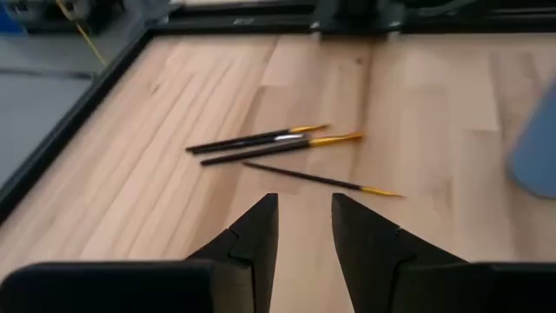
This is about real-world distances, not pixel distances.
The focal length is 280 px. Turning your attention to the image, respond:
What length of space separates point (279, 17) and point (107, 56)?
90.30 inches

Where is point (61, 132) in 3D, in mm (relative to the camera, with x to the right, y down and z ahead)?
(-305, -37, 387)

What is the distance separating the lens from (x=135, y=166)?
0.344m

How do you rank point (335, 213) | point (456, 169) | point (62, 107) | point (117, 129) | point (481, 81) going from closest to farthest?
point (335, 213), point (456, 169), point (481, 81), point (117, 129), point (62, 107)

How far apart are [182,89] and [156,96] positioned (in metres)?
0.040

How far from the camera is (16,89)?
7.107ft

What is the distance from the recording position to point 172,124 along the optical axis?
374 mm

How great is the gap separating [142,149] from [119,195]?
0.215 ft

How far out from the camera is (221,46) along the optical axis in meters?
0.456

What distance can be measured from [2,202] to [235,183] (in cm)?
28.7

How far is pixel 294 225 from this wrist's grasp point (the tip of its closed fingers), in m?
0.161

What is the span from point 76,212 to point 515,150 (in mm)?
454

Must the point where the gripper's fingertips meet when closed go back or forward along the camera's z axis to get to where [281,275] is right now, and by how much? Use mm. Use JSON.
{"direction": "forward", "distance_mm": 132}

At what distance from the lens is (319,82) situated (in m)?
0.367

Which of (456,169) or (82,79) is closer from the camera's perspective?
(456,169)

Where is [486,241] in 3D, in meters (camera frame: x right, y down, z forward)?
(0.168, 0.067, 0.226)

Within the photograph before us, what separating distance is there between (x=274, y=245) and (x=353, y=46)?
367 mm

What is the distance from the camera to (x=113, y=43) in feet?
7.526

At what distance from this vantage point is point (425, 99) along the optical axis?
0.319 m

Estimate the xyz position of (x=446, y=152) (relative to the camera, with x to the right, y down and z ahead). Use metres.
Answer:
(0.164, -0.006, 0.277)

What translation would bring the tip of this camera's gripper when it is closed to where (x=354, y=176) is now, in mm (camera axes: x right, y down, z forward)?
(64, -1, 172)

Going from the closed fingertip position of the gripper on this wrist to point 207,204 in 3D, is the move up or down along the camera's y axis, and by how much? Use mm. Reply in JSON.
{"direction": "down", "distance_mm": 29}

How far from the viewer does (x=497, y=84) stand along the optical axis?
12.24 inches

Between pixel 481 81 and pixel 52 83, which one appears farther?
pixel 52 83

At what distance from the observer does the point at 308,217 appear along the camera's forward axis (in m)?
0.266

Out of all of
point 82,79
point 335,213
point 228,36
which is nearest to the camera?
point 335,213
